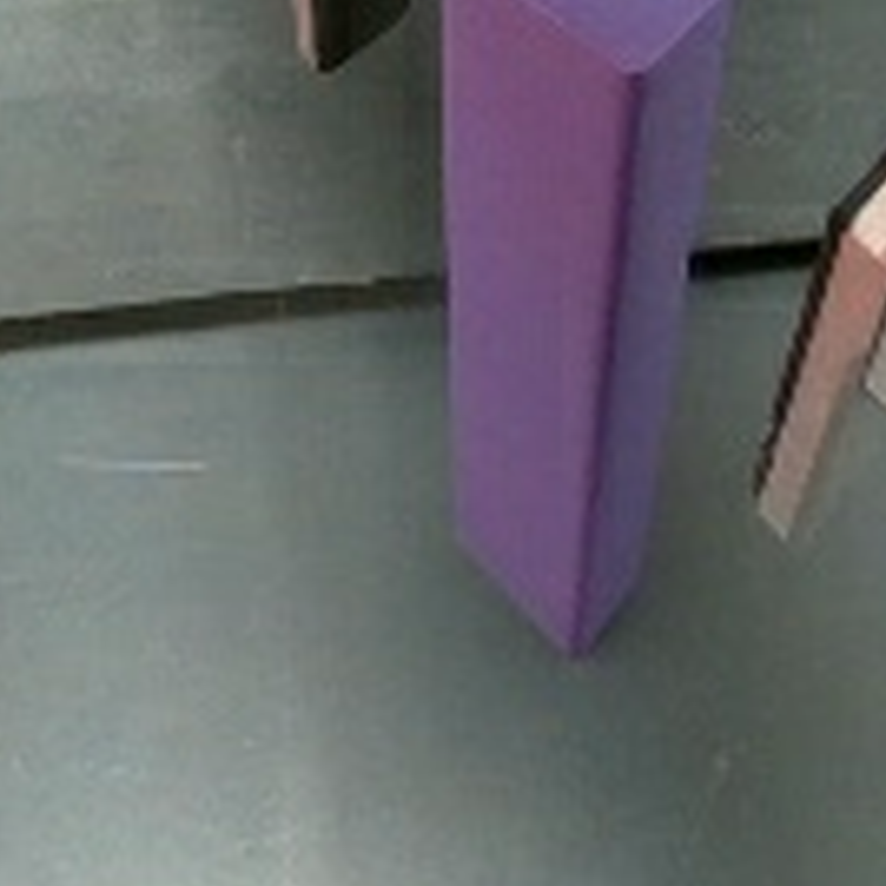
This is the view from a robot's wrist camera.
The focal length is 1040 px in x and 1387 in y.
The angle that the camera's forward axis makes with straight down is 38 degrees.
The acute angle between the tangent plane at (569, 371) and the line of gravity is 0 degrees.
